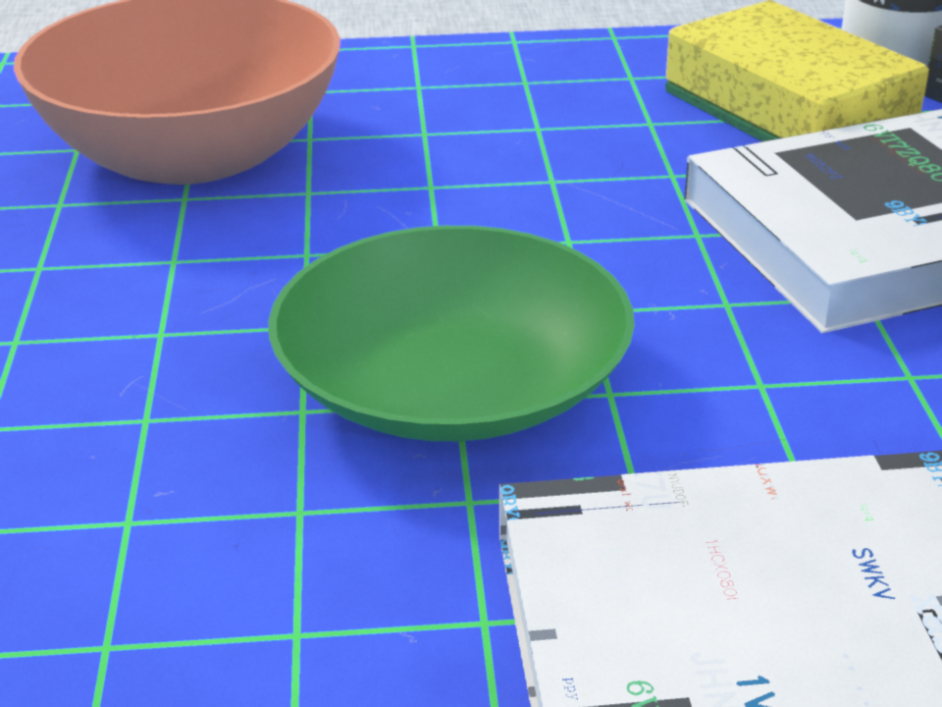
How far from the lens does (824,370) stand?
549 millimetres

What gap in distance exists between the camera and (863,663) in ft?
1.293

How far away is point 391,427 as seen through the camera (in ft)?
1.585

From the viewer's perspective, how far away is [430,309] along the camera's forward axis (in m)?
0.576

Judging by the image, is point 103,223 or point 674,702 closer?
point 674,702

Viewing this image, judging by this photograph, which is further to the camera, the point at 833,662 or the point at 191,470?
the point at 191,470

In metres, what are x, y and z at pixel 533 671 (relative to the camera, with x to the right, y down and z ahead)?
(0.018, 0.092, 0.419)

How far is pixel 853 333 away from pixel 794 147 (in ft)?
0.393

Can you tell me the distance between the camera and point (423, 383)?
538 millimetres

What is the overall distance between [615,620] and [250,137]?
320 mm

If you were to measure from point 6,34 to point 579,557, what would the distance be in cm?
256.7

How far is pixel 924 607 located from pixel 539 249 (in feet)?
0.731

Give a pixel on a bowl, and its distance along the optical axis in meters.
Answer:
(180,78), 0.741 meters

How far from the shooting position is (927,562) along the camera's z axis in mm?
427

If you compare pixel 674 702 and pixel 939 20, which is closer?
pixel 674 702

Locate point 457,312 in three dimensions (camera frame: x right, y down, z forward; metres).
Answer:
(-0.005, -0.016, 0.576)

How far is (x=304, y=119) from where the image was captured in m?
0.667

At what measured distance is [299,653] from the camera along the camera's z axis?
0.432m
